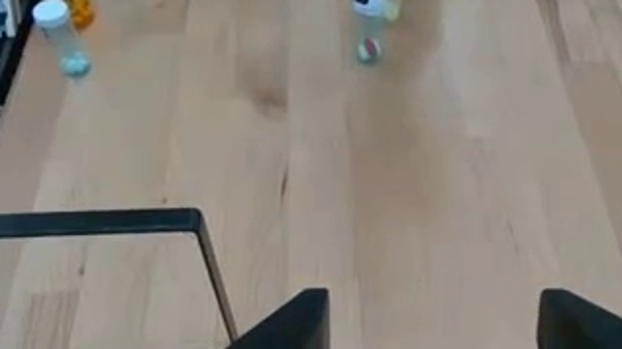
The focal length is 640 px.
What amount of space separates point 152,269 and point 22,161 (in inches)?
6.01

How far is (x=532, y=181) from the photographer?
0.475 meters

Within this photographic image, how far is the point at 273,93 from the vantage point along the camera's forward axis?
0.548m

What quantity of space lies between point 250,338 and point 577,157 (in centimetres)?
45.8

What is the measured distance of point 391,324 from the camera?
413mm

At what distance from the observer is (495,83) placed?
1.779 ft

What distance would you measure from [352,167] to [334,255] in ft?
0.260

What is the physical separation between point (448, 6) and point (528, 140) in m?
0.173

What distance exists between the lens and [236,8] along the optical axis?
2.031ft

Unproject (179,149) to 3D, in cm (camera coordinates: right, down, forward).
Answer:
(-10.2, -1.8, 51.6)

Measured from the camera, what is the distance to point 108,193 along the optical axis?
494 millimetres

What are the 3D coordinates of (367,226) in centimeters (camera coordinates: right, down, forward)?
(4.2, 3.8, 46.1)

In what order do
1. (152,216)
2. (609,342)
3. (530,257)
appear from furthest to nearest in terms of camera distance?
(530,257) → (152,216) → (609,342)

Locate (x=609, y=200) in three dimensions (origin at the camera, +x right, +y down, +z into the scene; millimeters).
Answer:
(224, 20, 461)

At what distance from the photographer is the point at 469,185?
0.478m

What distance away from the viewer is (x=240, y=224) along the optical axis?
0.468m

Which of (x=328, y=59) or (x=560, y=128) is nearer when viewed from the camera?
(x=560, y=128)

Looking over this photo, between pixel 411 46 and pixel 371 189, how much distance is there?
164 millimetres

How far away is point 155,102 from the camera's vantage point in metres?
0.550

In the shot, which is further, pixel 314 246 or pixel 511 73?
pixel 511 73

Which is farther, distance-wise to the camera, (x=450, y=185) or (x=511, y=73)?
(x=511, y=73)

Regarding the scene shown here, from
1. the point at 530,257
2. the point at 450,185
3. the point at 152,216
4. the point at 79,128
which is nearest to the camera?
the point at 152,216

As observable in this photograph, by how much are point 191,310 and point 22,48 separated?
32.5 centimetres
